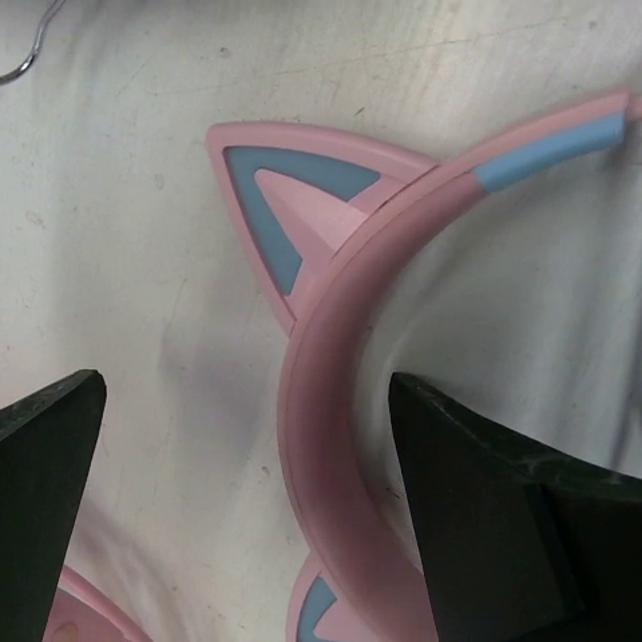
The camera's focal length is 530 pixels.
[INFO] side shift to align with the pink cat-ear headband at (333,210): 0.020 metres to the right.
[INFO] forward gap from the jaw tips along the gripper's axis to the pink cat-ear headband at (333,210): 0.008 metres.
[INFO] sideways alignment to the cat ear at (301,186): 0.014 metres to the right.
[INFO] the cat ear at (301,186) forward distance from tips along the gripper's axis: 0.013 metres.
